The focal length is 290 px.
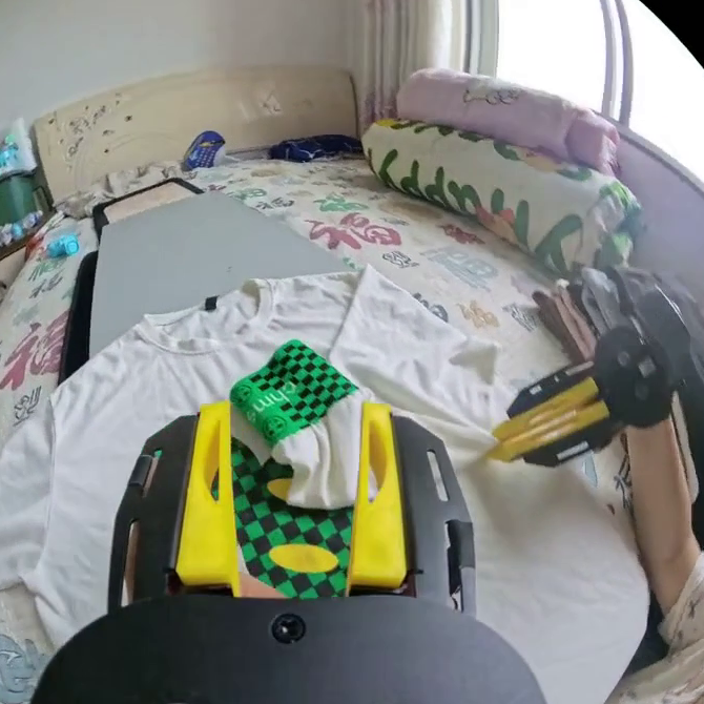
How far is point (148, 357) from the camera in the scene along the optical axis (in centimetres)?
59.5

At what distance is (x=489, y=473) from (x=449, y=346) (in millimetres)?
316

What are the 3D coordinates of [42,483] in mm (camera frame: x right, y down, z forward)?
(-610, 244, 325)

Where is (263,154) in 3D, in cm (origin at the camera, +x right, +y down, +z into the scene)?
(-87.8, -224.1, 282.7)

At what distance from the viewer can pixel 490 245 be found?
4.616ft

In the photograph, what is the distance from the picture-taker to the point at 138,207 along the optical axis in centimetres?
163.9

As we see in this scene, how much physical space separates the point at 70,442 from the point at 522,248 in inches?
76.22

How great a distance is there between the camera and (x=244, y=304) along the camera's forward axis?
770 mm

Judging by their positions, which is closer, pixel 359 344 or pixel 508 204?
pixel 359 344

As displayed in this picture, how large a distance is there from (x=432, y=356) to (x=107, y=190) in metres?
2.979

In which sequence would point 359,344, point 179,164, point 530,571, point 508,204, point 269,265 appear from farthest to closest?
point 179,164, point 508,204, point 269,265, point 359,344, point 530,571

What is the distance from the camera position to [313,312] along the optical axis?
29.97 inches

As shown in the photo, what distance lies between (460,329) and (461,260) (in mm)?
510

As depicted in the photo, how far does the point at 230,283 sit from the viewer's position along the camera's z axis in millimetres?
861

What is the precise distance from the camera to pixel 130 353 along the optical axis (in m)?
0.595

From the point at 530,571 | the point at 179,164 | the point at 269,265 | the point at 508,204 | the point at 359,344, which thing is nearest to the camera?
the point at 530,571

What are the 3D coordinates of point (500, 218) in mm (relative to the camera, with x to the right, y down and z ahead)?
(801, -717, 1411)

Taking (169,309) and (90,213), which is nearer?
(169,309)

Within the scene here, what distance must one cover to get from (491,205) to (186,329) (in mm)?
1567

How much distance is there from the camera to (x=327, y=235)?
1194 millimetres

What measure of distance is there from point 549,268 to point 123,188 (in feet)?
10.527

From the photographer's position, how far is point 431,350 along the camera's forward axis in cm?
69.5

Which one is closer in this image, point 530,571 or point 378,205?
point 530,571
